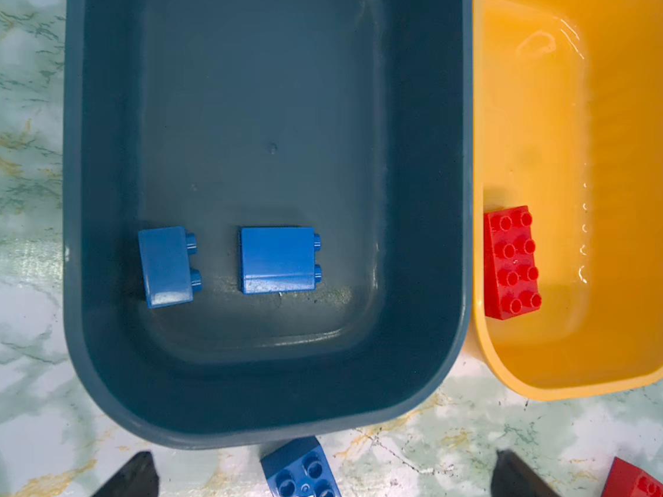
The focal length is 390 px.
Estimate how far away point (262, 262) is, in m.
0.204
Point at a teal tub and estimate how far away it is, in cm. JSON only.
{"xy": [264, 71], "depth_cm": 22.0}
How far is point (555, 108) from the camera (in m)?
0.288
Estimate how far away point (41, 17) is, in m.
0.189
